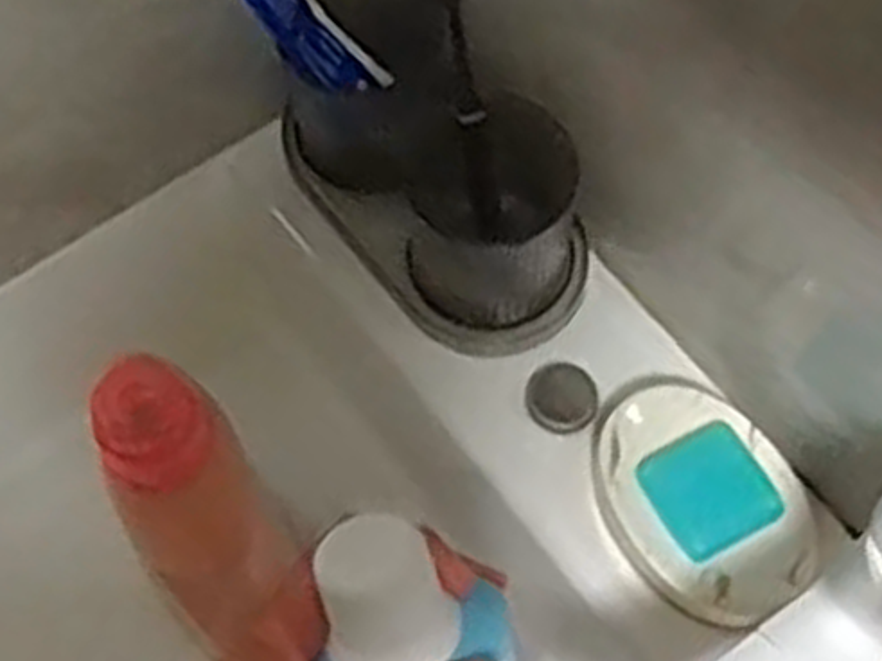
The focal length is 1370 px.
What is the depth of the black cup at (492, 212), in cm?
66.9
